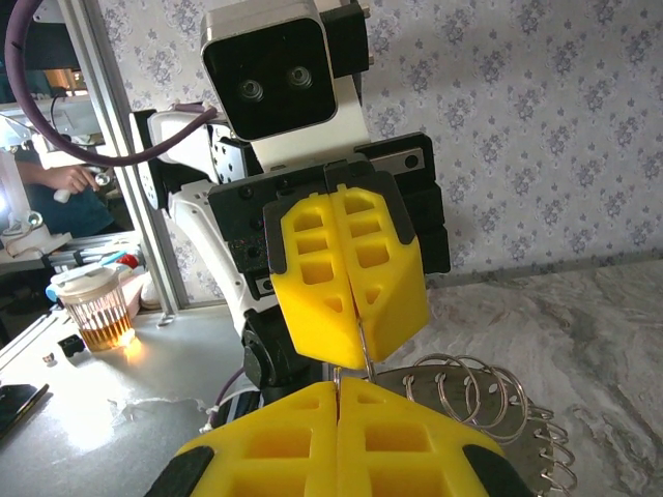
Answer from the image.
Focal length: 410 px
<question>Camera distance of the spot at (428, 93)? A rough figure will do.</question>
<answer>26 inches</answer>
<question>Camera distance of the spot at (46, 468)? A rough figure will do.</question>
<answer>18 inches</answer>
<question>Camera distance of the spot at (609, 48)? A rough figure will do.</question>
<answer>25 inches</answer>
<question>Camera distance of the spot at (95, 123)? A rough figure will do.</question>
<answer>32 inches</answer>
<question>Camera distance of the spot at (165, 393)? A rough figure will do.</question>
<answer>22 inches</answer>
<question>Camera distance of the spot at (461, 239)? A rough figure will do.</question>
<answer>30 inches</answer>
